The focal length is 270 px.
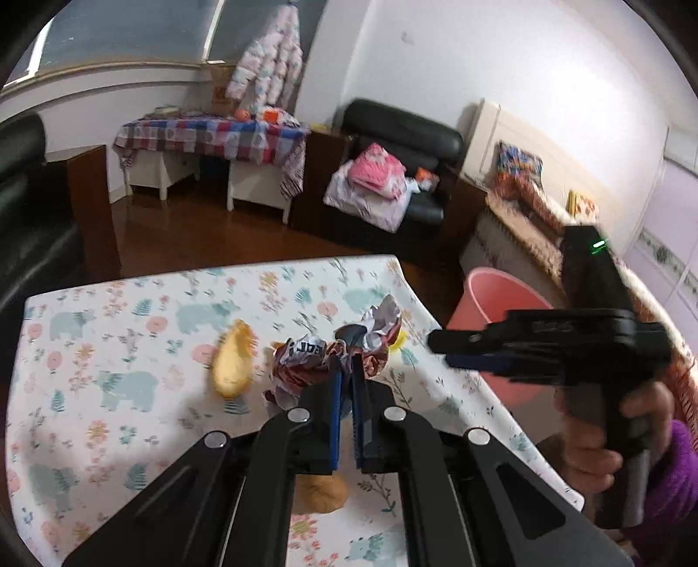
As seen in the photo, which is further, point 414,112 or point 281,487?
point 414,112

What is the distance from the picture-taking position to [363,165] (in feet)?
4.013

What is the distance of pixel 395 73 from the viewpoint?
4.434 feet

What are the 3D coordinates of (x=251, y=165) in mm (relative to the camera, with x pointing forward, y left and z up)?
(1249, 511, 698)

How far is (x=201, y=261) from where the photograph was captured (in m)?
1.056

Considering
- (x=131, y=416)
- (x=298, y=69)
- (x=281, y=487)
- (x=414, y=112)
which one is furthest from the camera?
(x=414, y=112)

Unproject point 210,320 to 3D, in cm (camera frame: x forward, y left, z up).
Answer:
(24.0, 13.5, -2.4)

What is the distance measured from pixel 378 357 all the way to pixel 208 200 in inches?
68.48

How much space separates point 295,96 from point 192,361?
75.99 inches

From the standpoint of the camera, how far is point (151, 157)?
3.879 ft

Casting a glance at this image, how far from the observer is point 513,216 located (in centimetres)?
109.2

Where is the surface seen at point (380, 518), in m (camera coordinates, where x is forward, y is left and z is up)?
(0.145, -0.024, -0.161)

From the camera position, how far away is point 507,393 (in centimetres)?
30.1

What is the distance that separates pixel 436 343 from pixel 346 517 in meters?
0.145

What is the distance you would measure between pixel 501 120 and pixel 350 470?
2.064 meters

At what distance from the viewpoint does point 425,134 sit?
144.2cm

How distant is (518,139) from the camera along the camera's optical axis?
1.370 m

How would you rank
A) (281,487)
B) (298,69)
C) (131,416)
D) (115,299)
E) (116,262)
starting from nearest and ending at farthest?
(281,487)
(131,416)
(115,299)
(116,262)
(298,69)

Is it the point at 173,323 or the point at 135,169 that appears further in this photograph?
the point at 135,169

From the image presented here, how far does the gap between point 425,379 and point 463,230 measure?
1.213 m

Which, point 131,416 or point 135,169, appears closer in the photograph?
point 131,416

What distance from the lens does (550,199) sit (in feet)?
3.737

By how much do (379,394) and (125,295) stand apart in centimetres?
28.0
